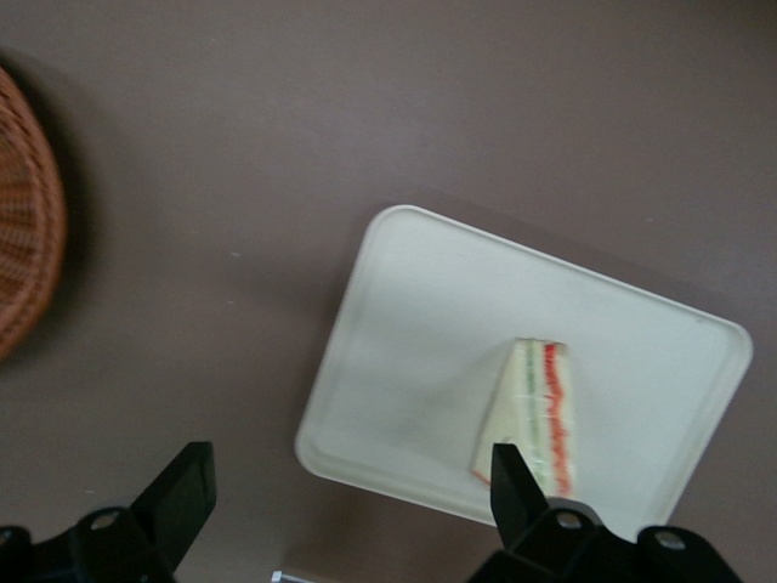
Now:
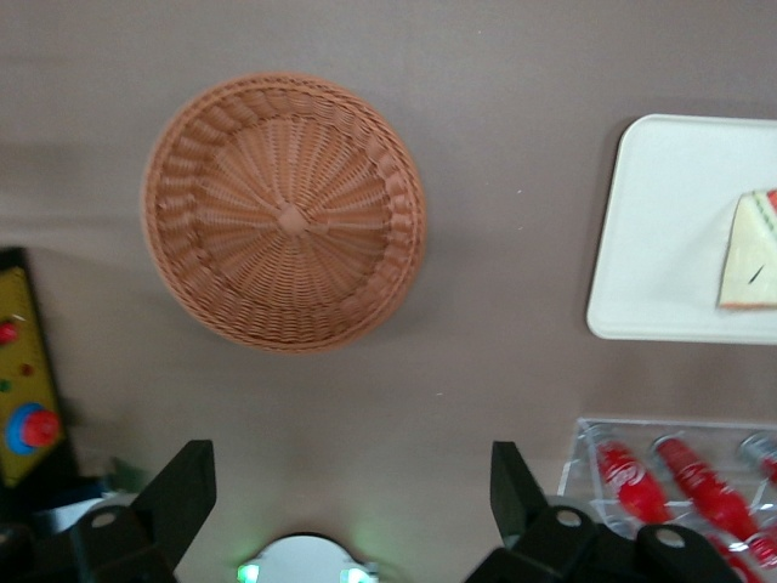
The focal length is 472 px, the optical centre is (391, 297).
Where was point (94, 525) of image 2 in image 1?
on the gripper
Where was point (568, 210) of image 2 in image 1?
[295, 296]
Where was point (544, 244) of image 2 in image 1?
[258, 330]
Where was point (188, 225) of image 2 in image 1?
out of view
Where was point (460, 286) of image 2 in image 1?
[138, 353]
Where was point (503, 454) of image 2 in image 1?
on the gripper
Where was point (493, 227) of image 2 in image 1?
[193, 290]
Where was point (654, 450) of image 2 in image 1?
out of view
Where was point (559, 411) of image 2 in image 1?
[249, 555]
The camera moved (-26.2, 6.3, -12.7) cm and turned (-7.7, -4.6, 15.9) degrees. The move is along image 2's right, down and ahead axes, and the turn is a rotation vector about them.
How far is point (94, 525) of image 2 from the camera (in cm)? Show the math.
Same point in image 1: it moves with the camera, so can't triangulate
Depth: about 10.1 cm
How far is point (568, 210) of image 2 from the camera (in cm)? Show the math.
Same point in image 1: (295, 296)
Lens distortion: small
Corrected for the turn = (295, 296) rotated by (7.7, 4.6, -15.9) degrees = (328, 254)
Parallax in x = 328 - 568 = -240 px
Pixels from centre = 328 - 391 = -63 px
Depth = (focal length * move right - pixels from centre * move ahead) / parallax = (472 * (-26.2) - (-63) * (-12.7)) / (-240) = (-12366.4 - 800.1) / (-240) = -13166.5 / (-240) = 54.9 cm
